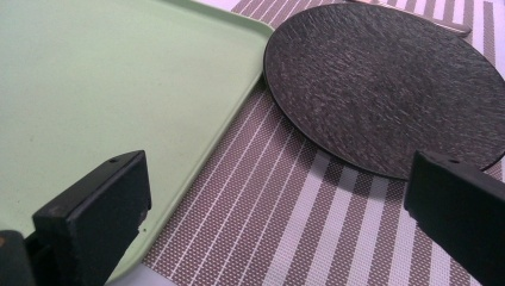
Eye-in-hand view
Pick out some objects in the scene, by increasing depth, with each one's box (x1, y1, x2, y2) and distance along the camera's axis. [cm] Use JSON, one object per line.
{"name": "striped placemat", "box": [144, 0, 505, 285], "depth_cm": 17.9}
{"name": "light green tray", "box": [0, 0, 272, 279], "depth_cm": 23.1}
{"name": "black round plate", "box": [264, 4, 505, 179], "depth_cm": 23.2}
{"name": "metal utensil", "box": [347, 0, 472, 38], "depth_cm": 29.2}

